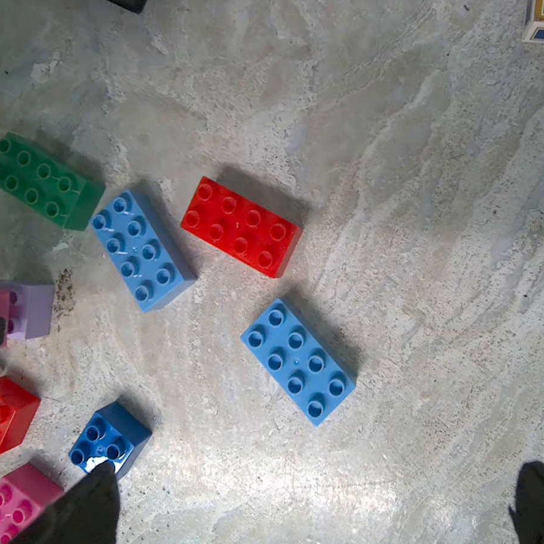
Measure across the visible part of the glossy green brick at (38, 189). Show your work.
Physical size ≈ 3.2 cm
Endpoints: (29, 206), (56, 160)
Size in the image = √((56 - 29)² + (206 - 160)²) = 53 px
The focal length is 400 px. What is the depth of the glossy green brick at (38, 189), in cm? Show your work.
Depth = focal length · physical size / size in the image = 400 · 3.2 / 53 = 24.2 cm
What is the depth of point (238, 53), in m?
0.25
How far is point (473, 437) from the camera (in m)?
0.22
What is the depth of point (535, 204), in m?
0.22
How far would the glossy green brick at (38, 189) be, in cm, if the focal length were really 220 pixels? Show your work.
Depth = focal length · physical size / size in the image = 220 · 3.2 / 53 = 13.3 cm
